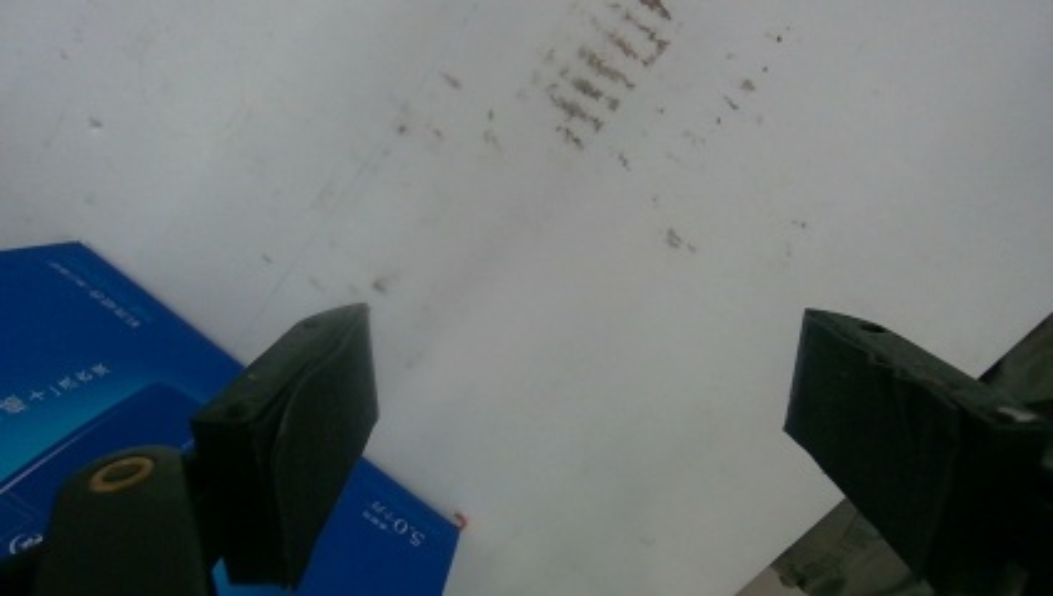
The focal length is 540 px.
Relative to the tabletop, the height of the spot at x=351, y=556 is 0.060 meters.
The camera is 0.259 meters above the tabletop.
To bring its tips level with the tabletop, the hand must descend 0.150 meters.
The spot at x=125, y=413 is 0.073 meters above the tabletop.
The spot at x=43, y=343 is 0.068 meters above the tabletop.
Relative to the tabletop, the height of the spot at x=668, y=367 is 0.000 meters.
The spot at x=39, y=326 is 0.062 meters above the tabletop.
